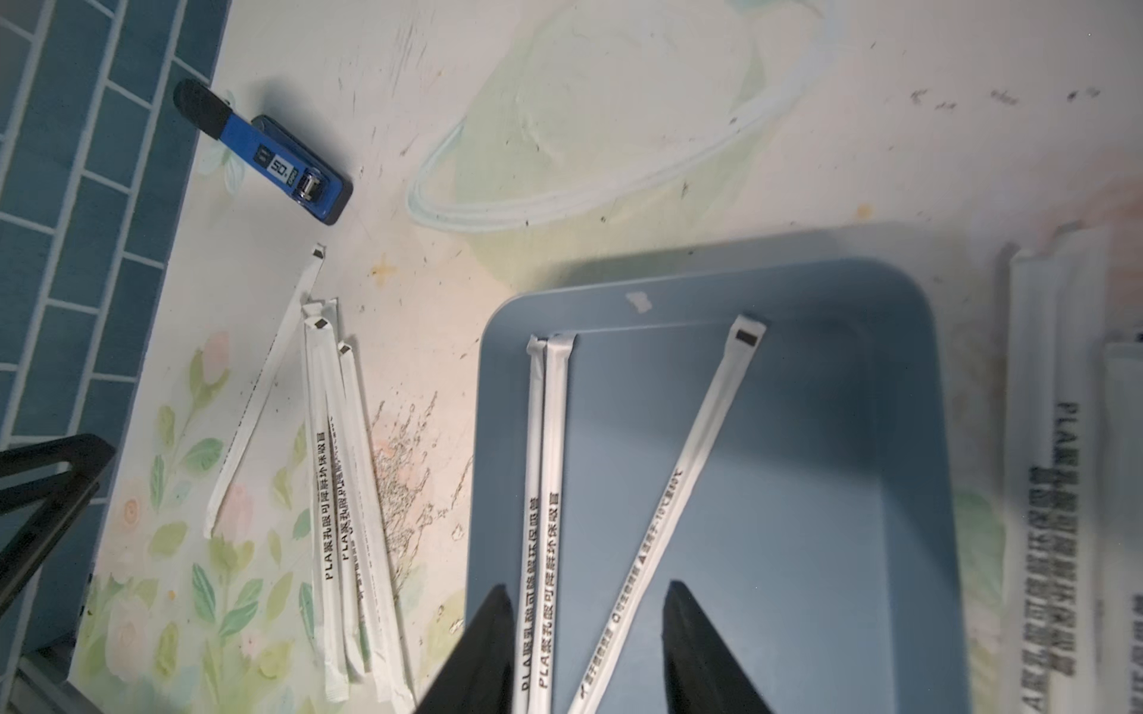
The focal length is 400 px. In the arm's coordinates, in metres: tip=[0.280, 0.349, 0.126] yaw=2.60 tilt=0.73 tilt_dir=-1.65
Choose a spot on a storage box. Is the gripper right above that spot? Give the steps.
Storage box: at (803, 557)
Going straight down, the gripper lands at: (659, 517)
Error right in the image ≈ 0.063 m
Error up in the image ≈ -0.011 m
Image right, in the arm's axes = (cos(yaw), sin(yaw)) = (cos(2.60), sin(2.60)) = (-0.857, 0.516)
Image up, in the arm's axes = (-sin(yaw), cos(yaw)) = (-0.516, -0.857)
Move = error right × image right + error up × image up = 0.063 × (-0.857, 0.516) + (-0.011) × (-0.516, -0.857) = (-0.048, 0.042) m
Goal = tip + move = (0.280, 0.349) + (-0.048, 0.042) = (0.232, 0.391) m
Distance to move = √((-0.048)² + 0.042²) = 0.064 m
Lined up (within 0.02 m)? 0.064 ≥ 0.02, so no
